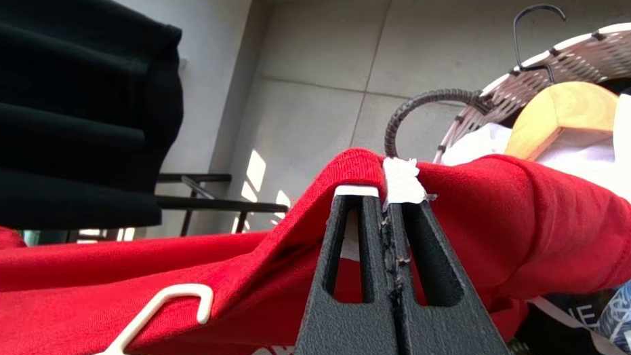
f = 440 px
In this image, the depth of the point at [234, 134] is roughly 1.640 m.
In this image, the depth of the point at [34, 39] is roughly 0.554 m.
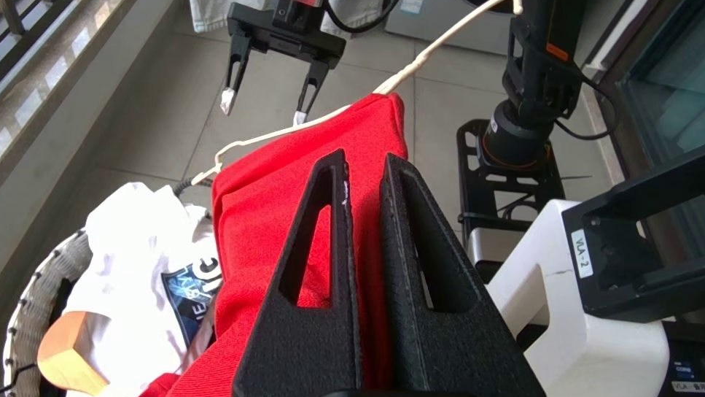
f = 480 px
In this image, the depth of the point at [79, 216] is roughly 1.092 m.
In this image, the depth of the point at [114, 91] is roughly 1.237 m.
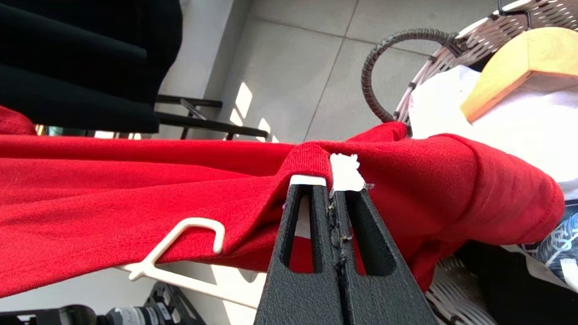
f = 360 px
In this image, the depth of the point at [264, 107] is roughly 1.342 m.
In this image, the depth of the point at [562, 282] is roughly 0.315 m.
